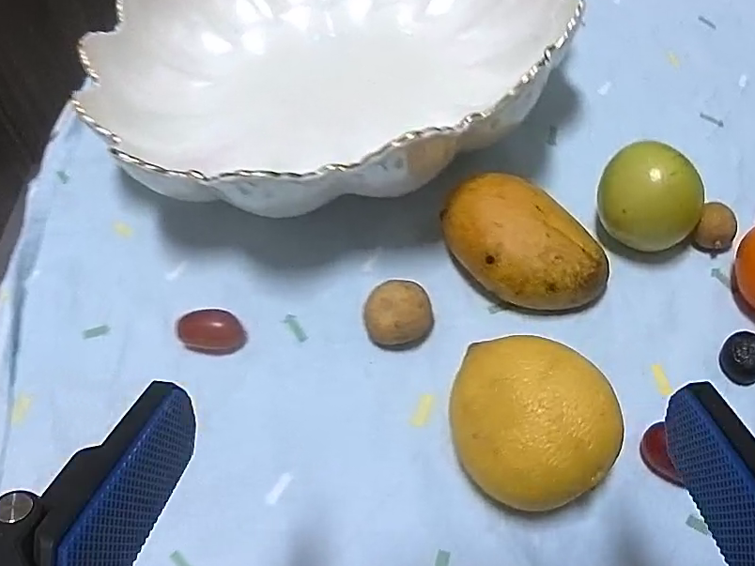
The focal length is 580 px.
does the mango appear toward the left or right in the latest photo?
right
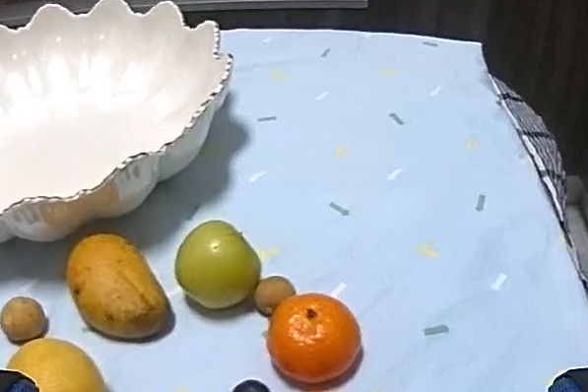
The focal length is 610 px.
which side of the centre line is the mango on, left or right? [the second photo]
left
